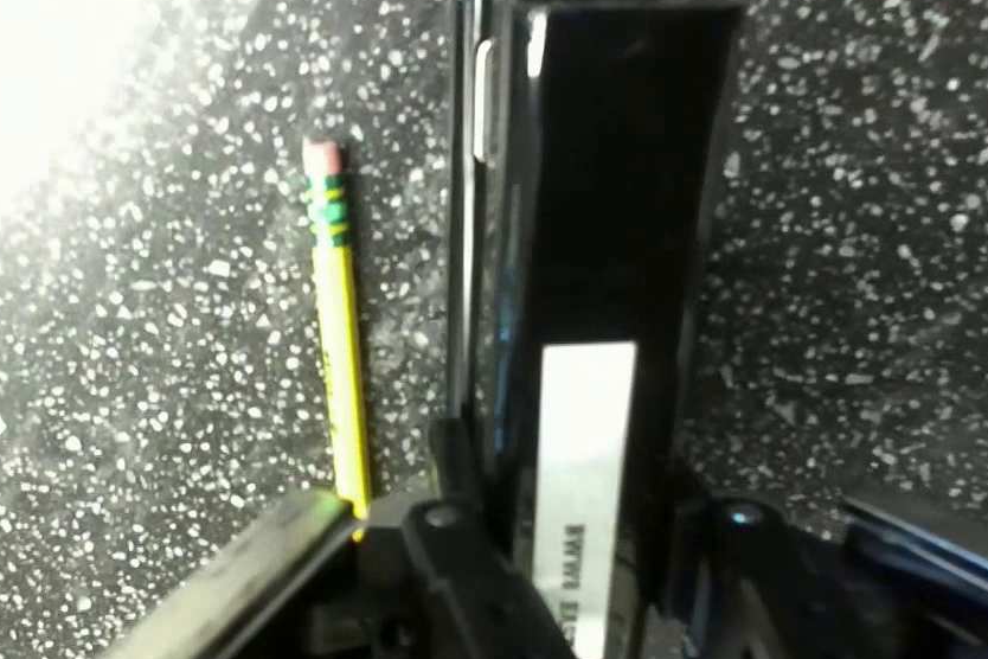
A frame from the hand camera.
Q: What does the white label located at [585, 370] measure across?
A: 13 mm
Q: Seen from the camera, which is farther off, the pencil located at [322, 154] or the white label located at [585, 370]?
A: The pencil
